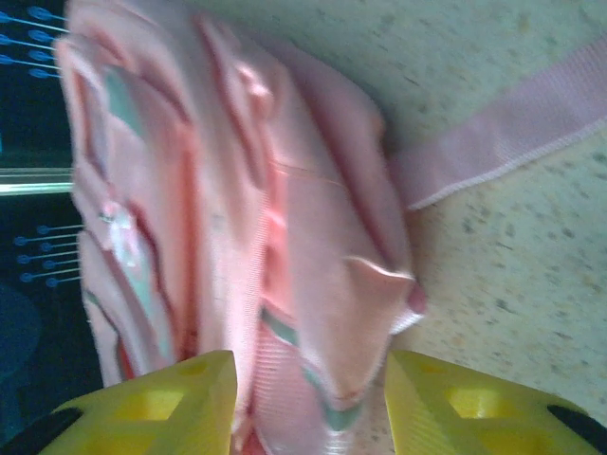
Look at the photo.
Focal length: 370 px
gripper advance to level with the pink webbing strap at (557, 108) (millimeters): 55
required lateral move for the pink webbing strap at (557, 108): right
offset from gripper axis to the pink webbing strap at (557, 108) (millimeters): right 79, up 55
